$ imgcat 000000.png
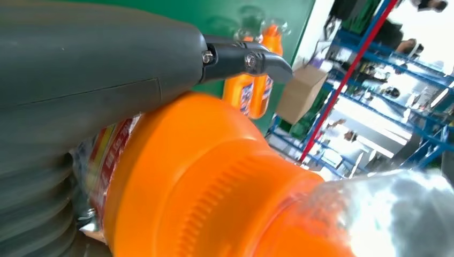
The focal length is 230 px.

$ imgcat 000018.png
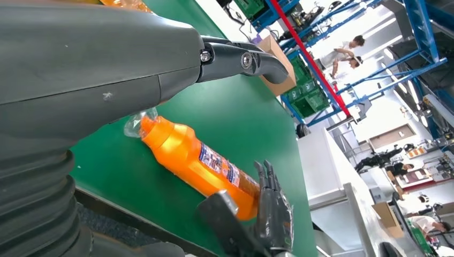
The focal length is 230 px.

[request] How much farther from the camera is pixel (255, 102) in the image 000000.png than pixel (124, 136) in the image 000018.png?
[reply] 31 cm
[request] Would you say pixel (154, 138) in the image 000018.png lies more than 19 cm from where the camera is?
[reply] Yes
